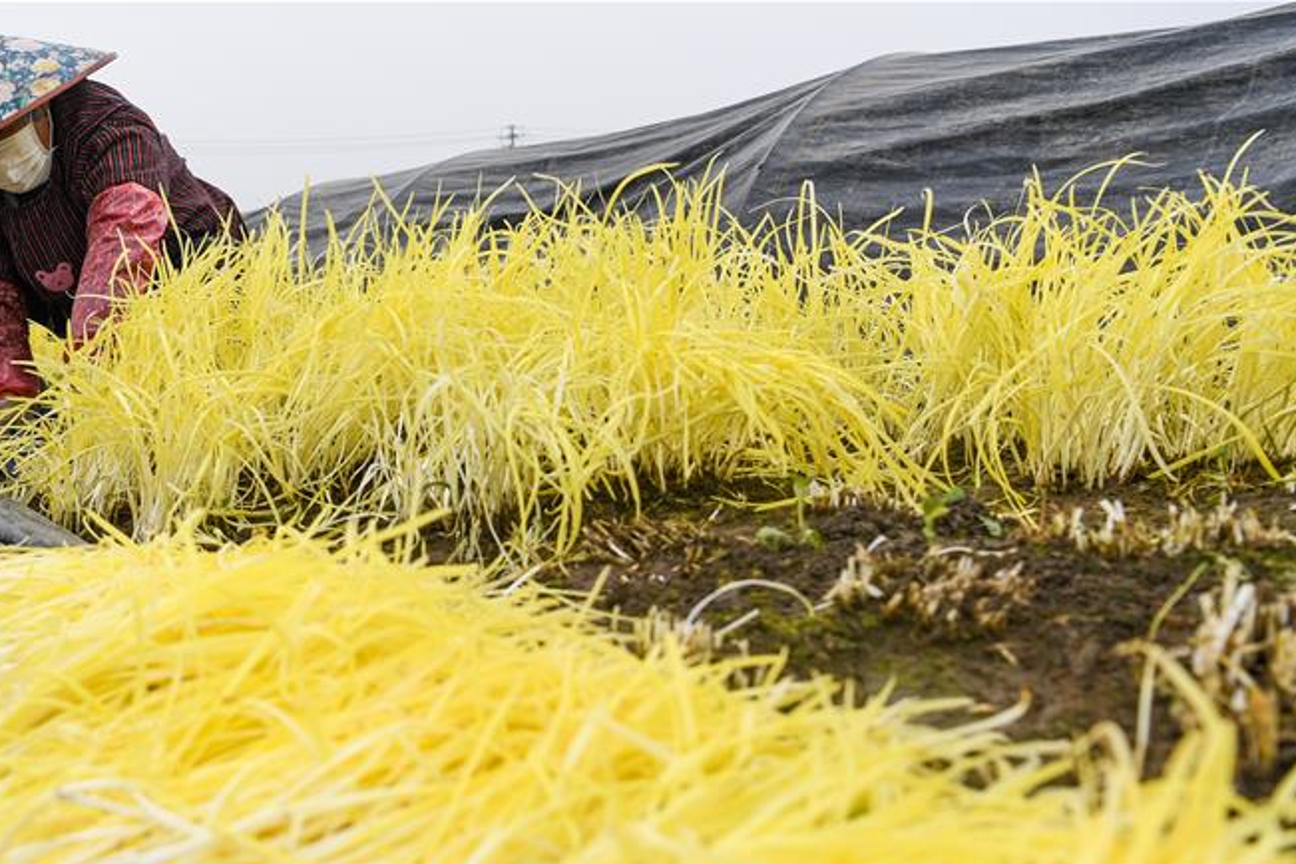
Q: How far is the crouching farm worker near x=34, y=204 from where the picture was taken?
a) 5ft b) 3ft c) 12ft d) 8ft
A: d
